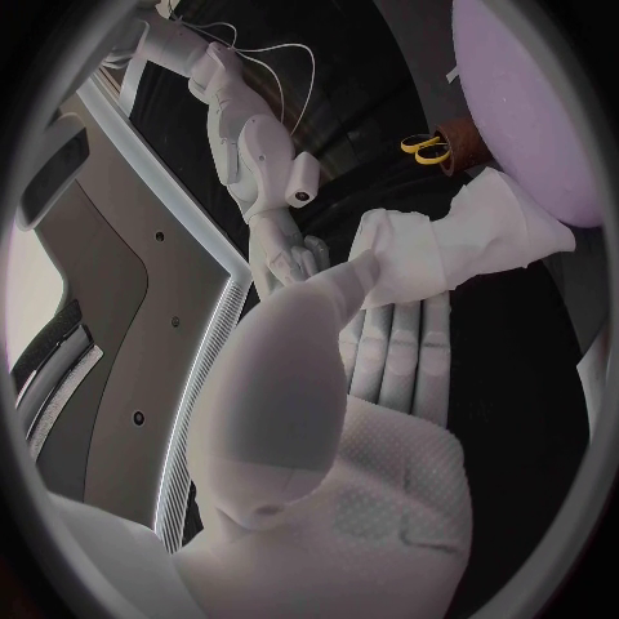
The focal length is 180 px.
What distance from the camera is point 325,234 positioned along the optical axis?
3.727 feet

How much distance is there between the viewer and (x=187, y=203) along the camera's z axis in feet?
3.930

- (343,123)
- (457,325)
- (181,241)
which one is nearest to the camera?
(457,325)

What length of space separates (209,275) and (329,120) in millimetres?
1282

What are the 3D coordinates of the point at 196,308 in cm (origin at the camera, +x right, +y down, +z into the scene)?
(-89.8, -1.4, 120.6)

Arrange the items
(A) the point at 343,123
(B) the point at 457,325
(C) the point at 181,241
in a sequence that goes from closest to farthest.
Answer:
1. (B) the point at 457,325
2. (A) the point at 343,123
3. (C) the point at 181,241

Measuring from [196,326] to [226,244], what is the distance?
0.655m

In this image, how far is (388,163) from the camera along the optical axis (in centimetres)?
91.3

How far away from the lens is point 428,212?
0.694 meters

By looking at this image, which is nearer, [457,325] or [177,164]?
[457,325]

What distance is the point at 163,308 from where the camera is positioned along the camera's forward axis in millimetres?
1009

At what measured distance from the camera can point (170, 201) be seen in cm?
108.7

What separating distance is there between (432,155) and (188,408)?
157.6cm

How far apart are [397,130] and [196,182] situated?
154.0cm

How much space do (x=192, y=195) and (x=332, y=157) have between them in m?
1.212

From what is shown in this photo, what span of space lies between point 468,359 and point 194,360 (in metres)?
1.554

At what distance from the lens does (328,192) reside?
116.2cm

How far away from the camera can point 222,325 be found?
1327mm

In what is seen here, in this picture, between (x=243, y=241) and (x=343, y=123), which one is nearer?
(x=343, y=123)

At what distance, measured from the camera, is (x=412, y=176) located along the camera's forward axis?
2.692ft

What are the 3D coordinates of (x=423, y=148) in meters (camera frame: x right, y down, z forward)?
(0.202, -0.235, 0.228)

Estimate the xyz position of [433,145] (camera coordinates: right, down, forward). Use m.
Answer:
(0.227, -0.246, 0.223)
